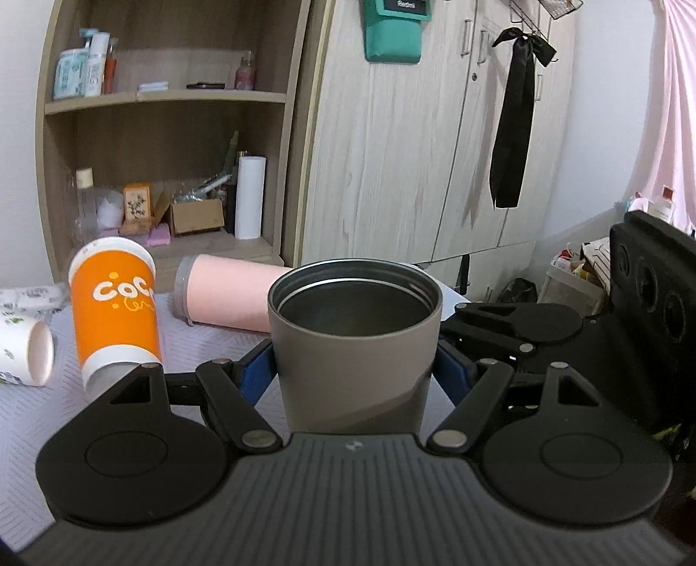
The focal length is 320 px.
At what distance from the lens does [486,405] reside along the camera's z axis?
0.071 meters

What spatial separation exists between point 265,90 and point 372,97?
251mm

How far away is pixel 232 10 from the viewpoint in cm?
58.7

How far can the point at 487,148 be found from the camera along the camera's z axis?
0.803 metres

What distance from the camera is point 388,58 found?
0.524 metres

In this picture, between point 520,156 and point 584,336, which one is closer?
point 584,336

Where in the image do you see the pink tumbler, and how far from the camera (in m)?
[231, 296], 0.258 m

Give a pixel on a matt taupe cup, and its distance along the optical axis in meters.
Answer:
(355, 344), 0.096 meters

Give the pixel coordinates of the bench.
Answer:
(26, 418)

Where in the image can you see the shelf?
[165,97]

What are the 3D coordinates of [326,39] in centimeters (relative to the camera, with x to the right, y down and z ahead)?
(-4.5, -40.8, 46.8)

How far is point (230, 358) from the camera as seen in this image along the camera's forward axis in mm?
249

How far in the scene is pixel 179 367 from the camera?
22.3cm

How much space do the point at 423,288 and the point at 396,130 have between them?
57.3 cm

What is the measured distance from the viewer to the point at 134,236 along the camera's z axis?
0.559m

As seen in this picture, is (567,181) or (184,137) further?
(567,181)

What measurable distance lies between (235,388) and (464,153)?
32.43 inches

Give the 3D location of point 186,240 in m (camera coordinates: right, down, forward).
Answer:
(-0.351, -0.064, 0.629)

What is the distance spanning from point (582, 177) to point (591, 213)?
16.0 cm

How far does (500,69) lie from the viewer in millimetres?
700

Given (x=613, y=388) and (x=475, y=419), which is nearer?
(x=475, y=419)

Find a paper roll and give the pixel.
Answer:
(250, 198)

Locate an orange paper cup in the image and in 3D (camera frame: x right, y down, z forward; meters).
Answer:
(115,309), at (-0.157, 0.026, 0.174)
